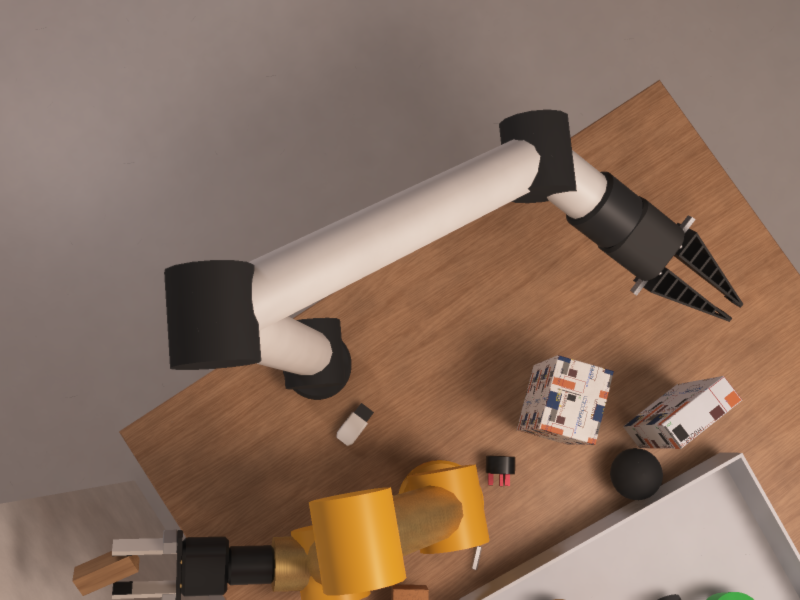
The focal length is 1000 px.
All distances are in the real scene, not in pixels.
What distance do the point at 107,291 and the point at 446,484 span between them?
1277 millimetres

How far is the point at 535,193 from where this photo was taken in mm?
968

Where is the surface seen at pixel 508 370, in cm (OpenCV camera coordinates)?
(14.6, 9.5, 134.5)

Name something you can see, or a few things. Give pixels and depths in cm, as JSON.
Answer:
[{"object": "ball", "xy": [636, 474], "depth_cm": 126.8}, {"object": "block", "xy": [103, 571], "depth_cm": 115.7}]

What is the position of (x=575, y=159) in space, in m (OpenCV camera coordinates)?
(0.170, -0.136, 0.973)

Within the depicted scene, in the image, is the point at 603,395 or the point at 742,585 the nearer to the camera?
the point at 603,395

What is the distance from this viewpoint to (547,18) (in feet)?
7.700

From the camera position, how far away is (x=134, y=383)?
2.179m

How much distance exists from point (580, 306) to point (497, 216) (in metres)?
0.167

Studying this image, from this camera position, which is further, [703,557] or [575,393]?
[703,557]

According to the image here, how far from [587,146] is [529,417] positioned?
0.397m

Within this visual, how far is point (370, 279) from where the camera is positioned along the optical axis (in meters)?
1.352

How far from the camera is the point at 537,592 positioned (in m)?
1.303

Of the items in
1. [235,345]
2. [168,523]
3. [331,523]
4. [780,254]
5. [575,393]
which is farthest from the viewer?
[168,523]

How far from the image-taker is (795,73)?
7.740ft

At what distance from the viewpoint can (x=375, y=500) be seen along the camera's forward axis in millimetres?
981

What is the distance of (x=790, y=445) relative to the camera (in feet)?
4.429

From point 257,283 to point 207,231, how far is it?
4.965 feet
